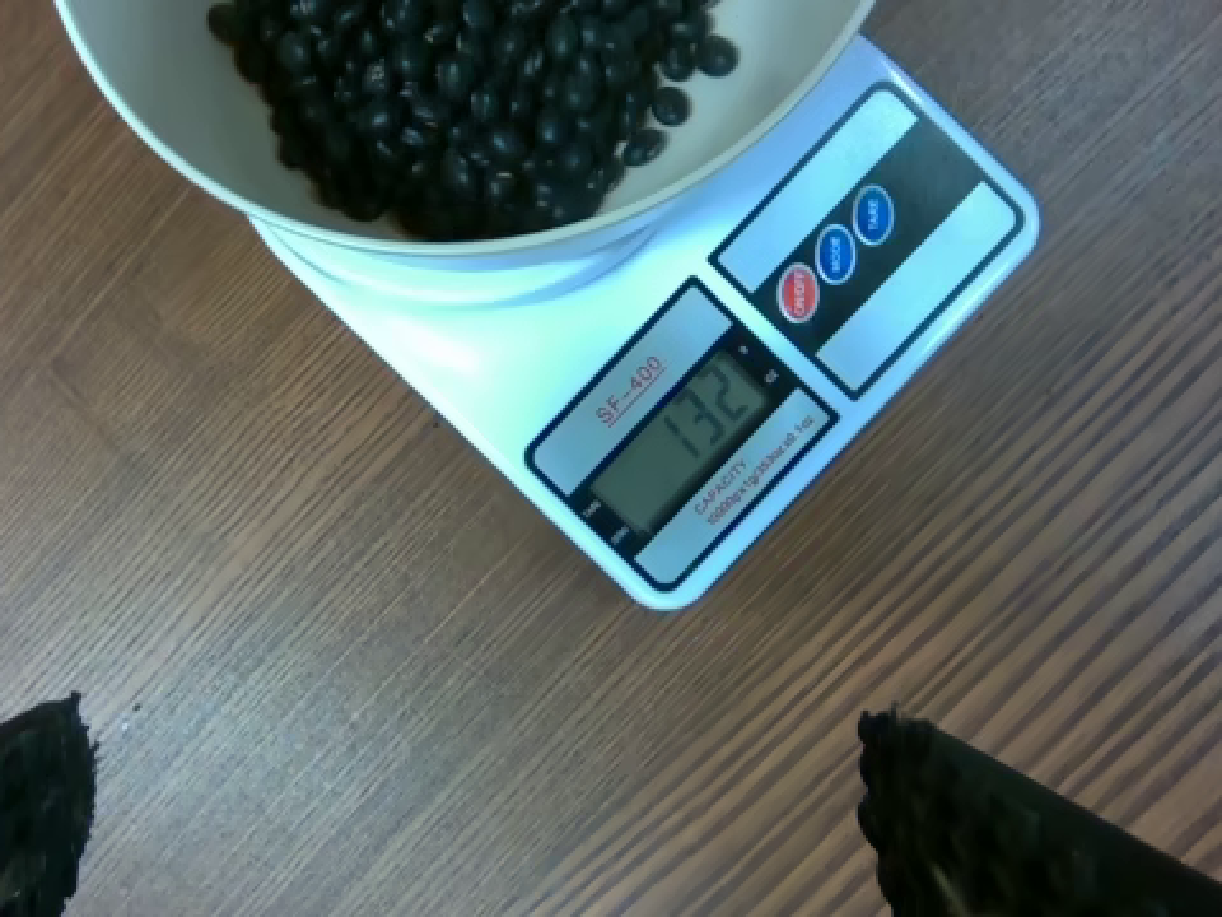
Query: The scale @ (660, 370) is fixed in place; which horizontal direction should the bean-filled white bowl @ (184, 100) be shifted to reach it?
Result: Right
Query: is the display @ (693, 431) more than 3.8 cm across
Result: No
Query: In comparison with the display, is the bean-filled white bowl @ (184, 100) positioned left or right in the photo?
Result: Left
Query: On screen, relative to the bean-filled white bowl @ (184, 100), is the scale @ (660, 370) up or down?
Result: Down
